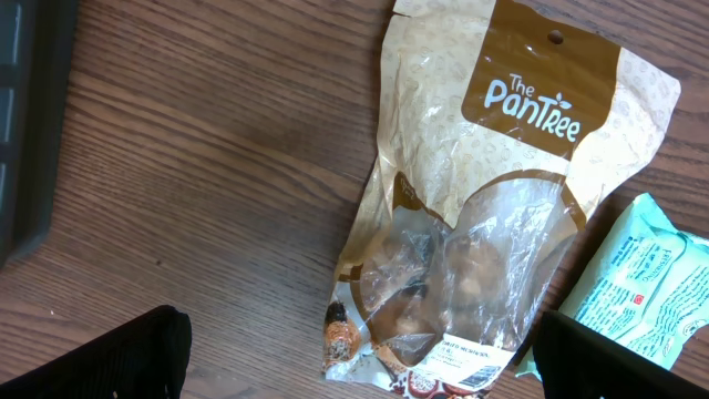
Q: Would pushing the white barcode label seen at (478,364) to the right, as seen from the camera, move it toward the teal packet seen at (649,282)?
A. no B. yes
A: B
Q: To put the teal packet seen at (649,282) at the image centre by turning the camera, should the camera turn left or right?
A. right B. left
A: A
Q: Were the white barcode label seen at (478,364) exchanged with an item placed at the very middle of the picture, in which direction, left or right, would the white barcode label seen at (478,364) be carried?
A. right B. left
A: B
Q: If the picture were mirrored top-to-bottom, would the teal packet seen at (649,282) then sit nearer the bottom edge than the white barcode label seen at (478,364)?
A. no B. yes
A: B
